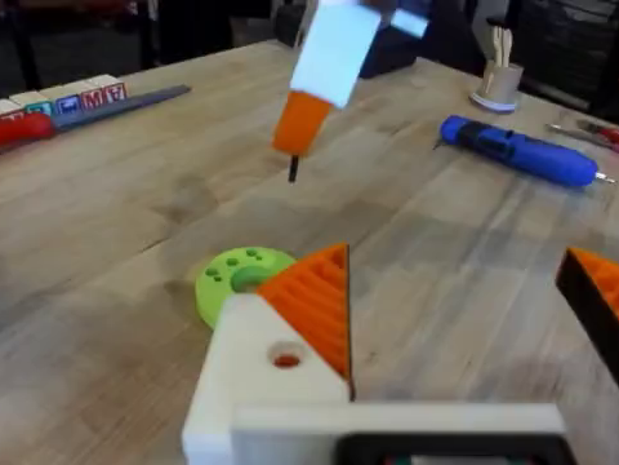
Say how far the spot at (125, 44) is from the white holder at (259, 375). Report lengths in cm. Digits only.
332.3
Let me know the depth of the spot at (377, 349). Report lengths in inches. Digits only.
13.9
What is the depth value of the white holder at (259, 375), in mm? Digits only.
108
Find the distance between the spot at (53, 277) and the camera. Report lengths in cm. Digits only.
38.2
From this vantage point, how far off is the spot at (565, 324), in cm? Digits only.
39.4
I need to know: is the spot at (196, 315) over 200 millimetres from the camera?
yes
